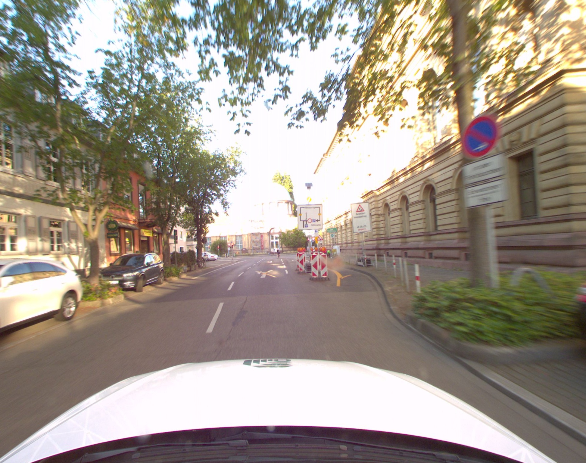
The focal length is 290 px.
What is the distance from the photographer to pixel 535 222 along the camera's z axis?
9.84m

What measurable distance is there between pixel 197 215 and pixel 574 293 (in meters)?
25.8

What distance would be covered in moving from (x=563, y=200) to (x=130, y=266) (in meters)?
15.6

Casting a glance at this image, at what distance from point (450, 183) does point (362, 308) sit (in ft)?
33.5

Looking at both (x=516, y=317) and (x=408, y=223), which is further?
(x=408, y=223)

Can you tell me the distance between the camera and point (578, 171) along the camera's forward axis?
8958mm

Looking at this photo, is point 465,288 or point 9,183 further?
point 9,183

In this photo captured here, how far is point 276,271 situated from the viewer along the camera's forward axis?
19.1 metres

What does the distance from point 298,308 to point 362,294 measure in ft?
9.58

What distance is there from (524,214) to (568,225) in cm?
217

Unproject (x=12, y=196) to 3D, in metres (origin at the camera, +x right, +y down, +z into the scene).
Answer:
(-11.88, -1.49, 11.24)

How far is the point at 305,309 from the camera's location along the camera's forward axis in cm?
715

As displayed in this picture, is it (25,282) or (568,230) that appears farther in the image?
(568,230)

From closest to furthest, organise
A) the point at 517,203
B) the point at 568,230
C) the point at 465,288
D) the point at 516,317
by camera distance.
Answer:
the point at 516,317
the point at 465,288
the point at 568,230
the point at 517,203

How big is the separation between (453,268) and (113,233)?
19254 mm

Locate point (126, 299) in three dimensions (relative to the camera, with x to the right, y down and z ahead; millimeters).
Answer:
(-6418, 2575, 10442)

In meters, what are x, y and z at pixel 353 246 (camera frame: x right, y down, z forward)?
(7.08, 1.89, 36.26)

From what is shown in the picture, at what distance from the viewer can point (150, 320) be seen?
664 centimetres

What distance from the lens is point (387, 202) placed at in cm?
2239

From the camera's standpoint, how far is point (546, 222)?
9.53m

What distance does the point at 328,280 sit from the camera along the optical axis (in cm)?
1331

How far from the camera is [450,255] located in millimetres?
14621

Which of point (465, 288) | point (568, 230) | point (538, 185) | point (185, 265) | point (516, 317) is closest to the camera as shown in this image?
point (516, 317)
